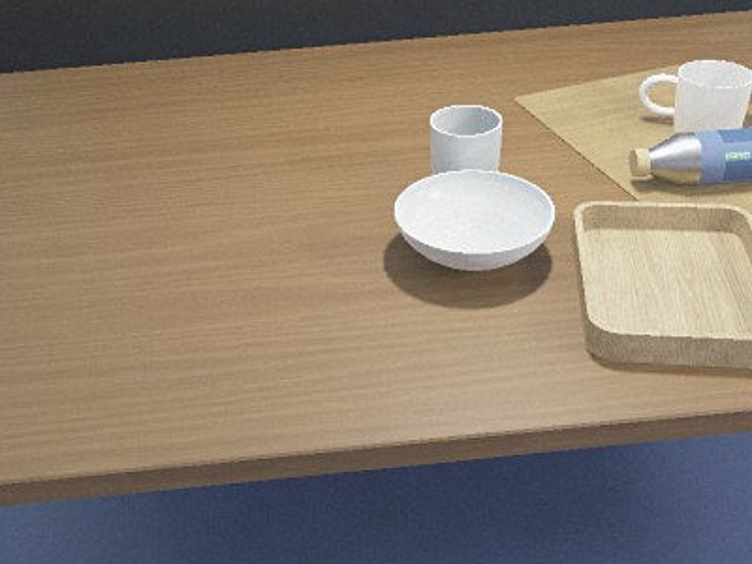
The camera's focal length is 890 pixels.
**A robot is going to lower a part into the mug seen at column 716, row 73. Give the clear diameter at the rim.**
approximately 0.080 meters

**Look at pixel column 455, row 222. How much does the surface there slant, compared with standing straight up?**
approximately 56°

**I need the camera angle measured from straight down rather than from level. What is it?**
approximately 54°

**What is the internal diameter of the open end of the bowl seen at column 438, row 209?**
approximately 0.148 meters

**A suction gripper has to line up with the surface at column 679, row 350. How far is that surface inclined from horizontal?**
approximately 90°

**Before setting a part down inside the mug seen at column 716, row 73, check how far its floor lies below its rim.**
approximately 0.066 meters

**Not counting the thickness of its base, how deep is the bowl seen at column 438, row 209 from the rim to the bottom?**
approximately 0.049 meters

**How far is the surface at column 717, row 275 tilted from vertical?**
approximately 90°

